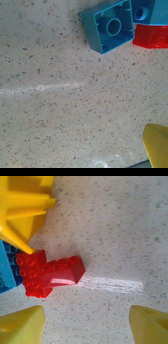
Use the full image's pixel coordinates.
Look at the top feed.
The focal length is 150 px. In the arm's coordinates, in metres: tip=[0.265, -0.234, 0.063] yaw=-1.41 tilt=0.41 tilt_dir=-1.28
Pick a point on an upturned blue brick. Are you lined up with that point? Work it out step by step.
Upturned blue brick: pixel (109, 26)
Spot straight below the gripper: (46, 92)
Gap right in the picture ≈ 0.050 m
Gap up in the picture ≈ 0.058 m
Picture right, in the arm's axes = (cos(yaw), sin(yaw)) = (cos(-1.41), sin(-1.41)) = (0.160, -0.987)
Picture up, in the arm's axes = (-sin(yaw), cos(yaw)) = (0.987, 0.160)
Move = gap right · picture right + gap up · picture up = 0.050 · (0.160, -0.987) + 0.058 · (0.987, 0.160) = (0.065, -0.040) m
Target = tip + move = (0.265, -0.234) + (0.065, -0.040) = (0.330, -0.274) m
Distance to move = √(0.065² + (-0.040)²) = 0.076 m
Lined up (within 0.02 m)? 0.076 ≥ 0.02, so no
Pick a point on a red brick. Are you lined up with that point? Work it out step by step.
Red brick: pixel (156, 36)
Spot straight below the gripper: (46, 92)
Gap right in the picture ≈ 0.097 m
Gap up in the picture ≈ 0.048 m
Picture right, in the arm's axes = (cos(yaw), sin(yaw)) = (cos(-1.41), sin(-1.41)) = (0.160, -0.987)
Picture up, in the arm's axes = (-sin(yaw), cos(yaw)) = (0.987, 0.160)
Move = gap right · picture right + gap up · picture up = 0.097 · (0.160, -0.987) + 0.048 · (0.987, 0.160) = (0.063, -0.088) m
Target = tip + move = (0.265, -0.234) + (0.063, -0.088) = (0.328, -0.322) m
Distance to move = √(0.063² + (-0.088)²) = 0.108 m
Lined up (within 0.02 m)? 0.108 ≥ 0.02, so no
